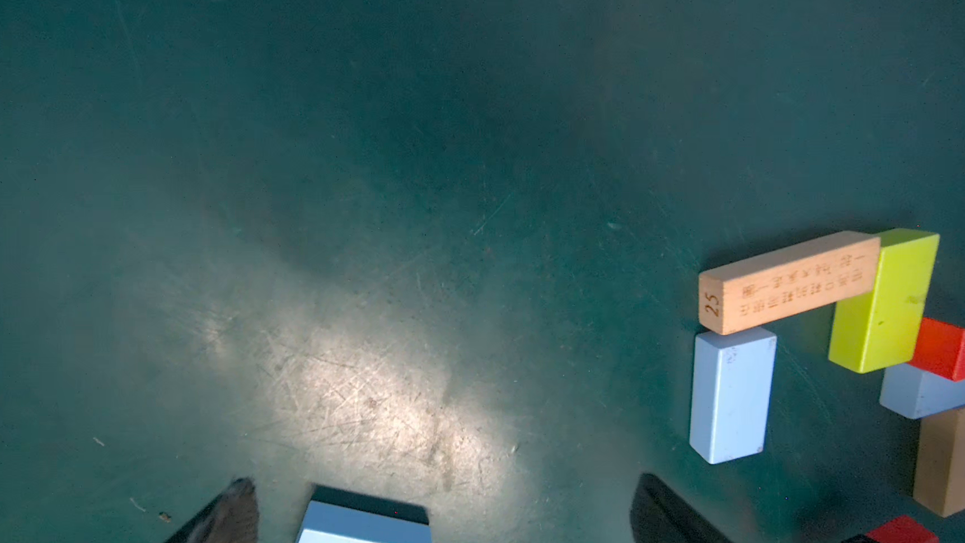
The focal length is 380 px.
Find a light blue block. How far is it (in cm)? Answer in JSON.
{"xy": [732, 359], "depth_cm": 16.8}
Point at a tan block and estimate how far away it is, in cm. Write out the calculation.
Position in the image: (762, 289)
Endpoints: (699, 307), (879, 255)
Span in pixels = √((879 - 699)² + (307 - 255)²) = 187 px
Physical span ≈ 7.8 cm
Depth = focal length × physical span / span in pixels = 380 × 7.8 / 187 = 15.9 cm
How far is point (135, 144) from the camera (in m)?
0.126
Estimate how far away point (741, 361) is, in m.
0.169
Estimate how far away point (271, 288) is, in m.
0.145
